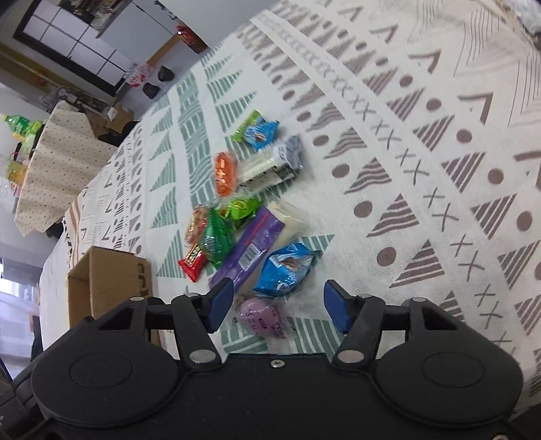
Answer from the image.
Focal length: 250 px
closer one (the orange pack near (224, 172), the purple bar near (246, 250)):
purple bar
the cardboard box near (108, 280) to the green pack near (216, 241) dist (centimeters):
17.1
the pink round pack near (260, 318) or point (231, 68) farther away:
point (231, 68)
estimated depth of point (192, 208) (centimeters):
33.3
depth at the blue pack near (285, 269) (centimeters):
20.6
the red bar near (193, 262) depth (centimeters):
28.5
